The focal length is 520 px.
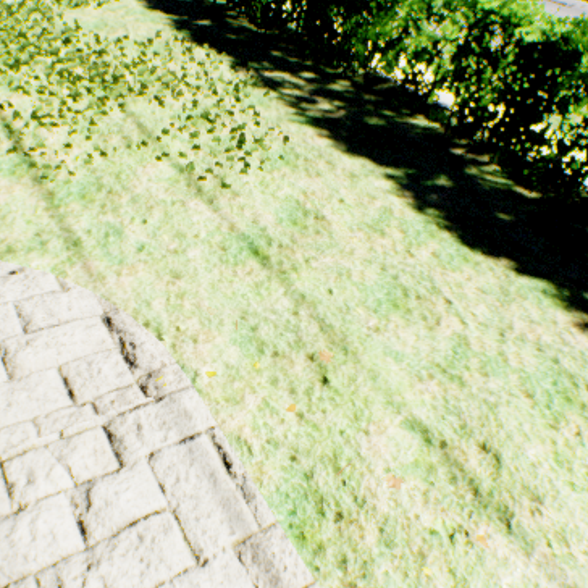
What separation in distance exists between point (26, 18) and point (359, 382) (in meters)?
9.30

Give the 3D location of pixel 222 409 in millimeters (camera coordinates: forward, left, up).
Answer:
(3579, 520, -820)

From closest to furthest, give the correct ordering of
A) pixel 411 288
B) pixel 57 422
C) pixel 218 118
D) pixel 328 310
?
1. pixel 57 422
2. pixel 328 310
3. pixel 411 288
4. pixel 218 118

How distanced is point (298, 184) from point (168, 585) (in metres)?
4.56

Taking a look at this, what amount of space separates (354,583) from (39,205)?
4.39 m

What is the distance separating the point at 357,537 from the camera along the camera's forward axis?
3.07 m

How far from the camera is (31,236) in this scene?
4.64 m

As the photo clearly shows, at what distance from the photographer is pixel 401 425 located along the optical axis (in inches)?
148

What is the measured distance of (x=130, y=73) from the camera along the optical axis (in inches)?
309

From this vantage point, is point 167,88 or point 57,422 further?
point 167,88

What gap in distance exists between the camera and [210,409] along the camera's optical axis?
356 cm

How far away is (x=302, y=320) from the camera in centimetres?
441

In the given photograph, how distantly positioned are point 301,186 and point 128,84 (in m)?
3.29

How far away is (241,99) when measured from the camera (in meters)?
7.69

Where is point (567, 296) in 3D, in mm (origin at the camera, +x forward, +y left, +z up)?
(5332, -2635, -40)

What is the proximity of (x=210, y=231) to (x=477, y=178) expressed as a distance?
12.4 feet

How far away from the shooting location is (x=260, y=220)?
5.46m

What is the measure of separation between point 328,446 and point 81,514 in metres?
1.63

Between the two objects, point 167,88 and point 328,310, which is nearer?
point 328,310

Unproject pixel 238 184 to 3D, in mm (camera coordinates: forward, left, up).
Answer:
(5934, 664, 1233)

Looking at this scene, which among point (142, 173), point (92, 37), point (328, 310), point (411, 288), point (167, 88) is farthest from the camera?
point (92, 37)

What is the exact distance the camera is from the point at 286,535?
299cm

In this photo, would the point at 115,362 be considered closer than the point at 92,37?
Yes
